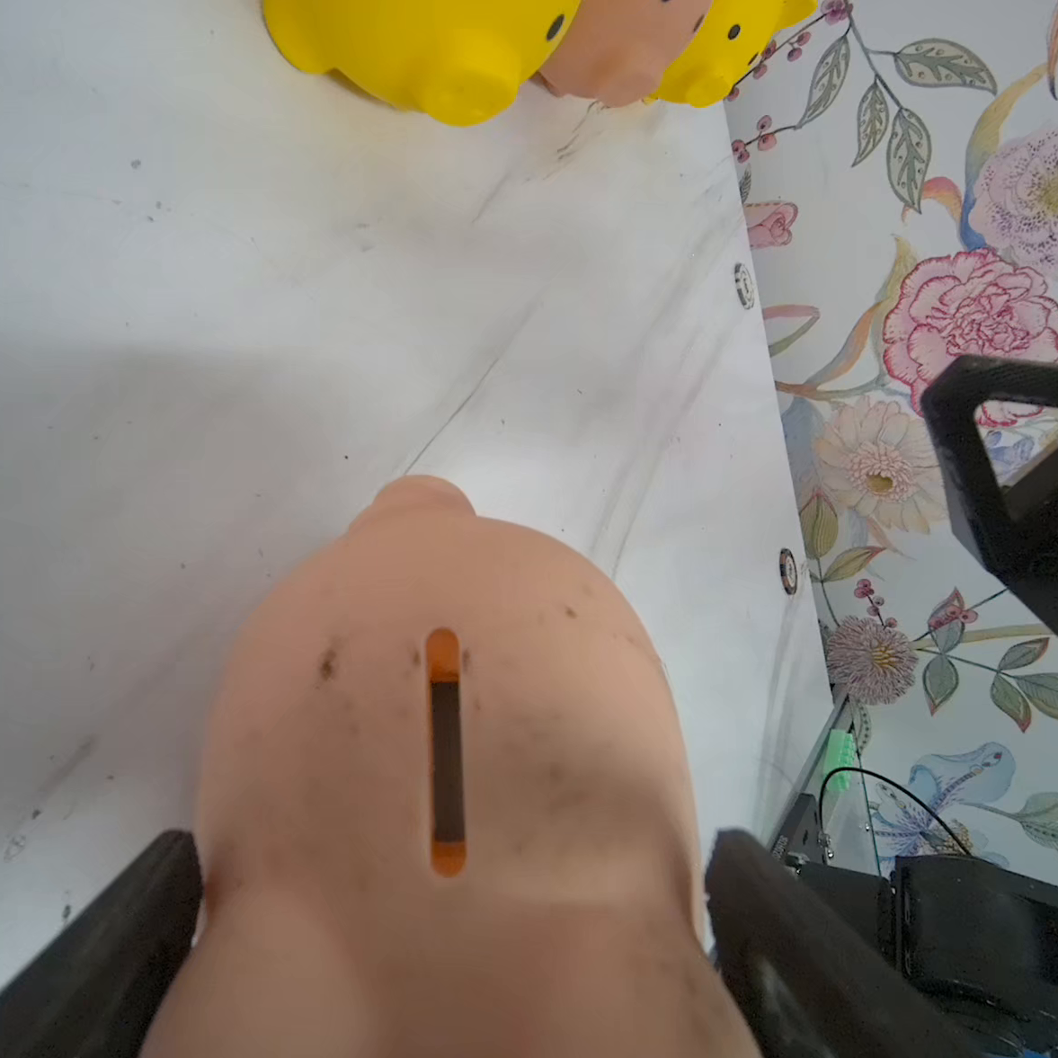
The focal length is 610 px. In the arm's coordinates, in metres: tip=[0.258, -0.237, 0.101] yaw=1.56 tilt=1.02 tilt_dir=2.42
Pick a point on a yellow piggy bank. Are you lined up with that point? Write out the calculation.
Yellow piggy bank: pixel (442, 57)
Going straight down, the gripper lands at: (456, 868)
Gap right in the image ≈ 0.027 m (measured parallel to the ground, though from here the point appears left of the landing spot)
Gap up in the image ≈ 0.194 m
Image right, in the arm's axes = (cos(yaw), sin(yaw)) = (cos(1.56), sin(1.56)) = (0.011, 1.000)
Image up, in the arm's axes = (-sin(yaw), cos(yaw)) = (-1.000, 0.011)
Move = gap right · image right + gap up · image up = 0.027 · (0.011, 1.000) + 0.194 · (-1.000, 0.011) = (-0.194, 0.029) m
Target = tip + move = (0.258, -0.237) + (-0.194, 0.029) = (0.064, -0.208) m
Length of the move = √((-0.194)² + 0.029²) = 0.196 m
Lined up (within 0.02 m)? 0.196 ≥ 0.02, so no
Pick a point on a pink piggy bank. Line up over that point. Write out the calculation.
Pink piggy bank: pixel (622, 42)
Going straight down, the gripper lands at: (456, 868)
Gap right in the image ≈ 0.130 m
Gap up in the image ≈ 0.282 m
Image right, in the arm's axes = (cos(yaw), sin(yaw)) = (cos(1.56), sin(1.56)) = (0.011, 1.000)
Image up, in the arm's axes = (-sin(yaw), cos(yaw)) = (-1.000, 0.011)
Move = gap right · image right + gap up · image up = 0.130 · (0.011, 1.000) + 0.282 · (-1.000, 0.011) = (-0.281, 0.133) m
Target = tip + move = (0.258, -0.237) + (-0.281, 0.133) = (-0.023, -0.104) m
Length of the move = √((-0.281)² + 0.133²) = 0.311 m
Lined up before the move (within 0.02 m)? 0.311 ≥ 0.02, so no
